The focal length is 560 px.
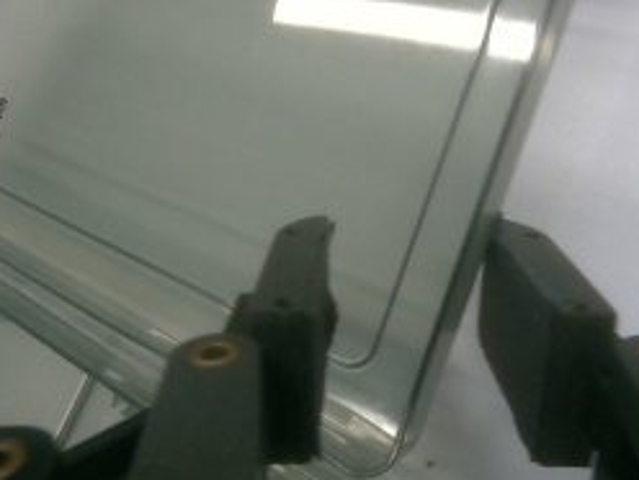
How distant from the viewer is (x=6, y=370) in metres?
0.179

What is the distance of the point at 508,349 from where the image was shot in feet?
0.276

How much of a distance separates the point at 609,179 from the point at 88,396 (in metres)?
0.152

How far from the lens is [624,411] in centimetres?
6.0

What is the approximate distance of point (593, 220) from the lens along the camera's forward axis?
0.398 ft

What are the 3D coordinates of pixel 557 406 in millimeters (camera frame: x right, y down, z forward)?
(31, 22, 71)

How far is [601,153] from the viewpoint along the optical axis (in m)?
0.124

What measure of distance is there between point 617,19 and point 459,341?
9.0cm

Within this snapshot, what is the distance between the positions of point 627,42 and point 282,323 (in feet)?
0.371

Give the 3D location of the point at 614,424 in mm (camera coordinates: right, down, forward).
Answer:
(33, 21, 62)

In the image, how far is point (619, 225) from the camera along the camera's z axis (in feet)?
0.390

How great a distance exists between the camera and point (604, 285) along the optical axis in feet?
0.383

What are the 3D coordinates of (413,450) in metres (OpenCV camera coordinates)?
(0.021, 0.045, 0.121)

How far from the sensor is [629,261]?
0.380ft

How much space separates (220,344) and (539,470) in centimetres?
7.9

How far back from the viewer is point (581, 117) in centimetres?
12.9
